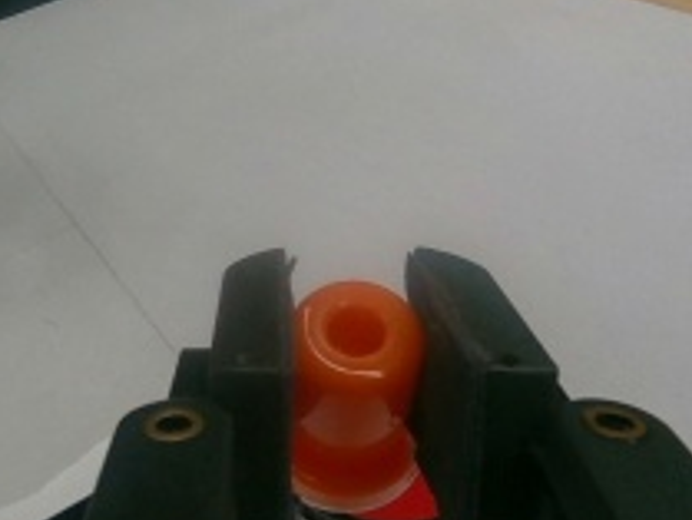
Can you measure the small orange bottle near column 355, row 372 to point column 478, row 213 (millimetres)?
183 millimeters
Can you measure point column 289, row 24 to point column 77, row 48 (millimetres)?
122 millimeters
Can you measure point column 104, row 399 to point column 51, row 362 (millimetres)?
27 millimeters
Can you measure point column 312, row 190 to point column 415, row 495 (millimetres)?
144 millimeters
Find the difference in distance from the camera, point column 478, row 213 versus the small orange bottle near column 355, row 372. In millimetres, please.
174 millimeters
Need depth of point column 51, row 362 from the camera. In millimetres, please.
226 millimeters
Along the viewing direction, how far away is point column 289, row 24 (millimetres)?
397 millimeters
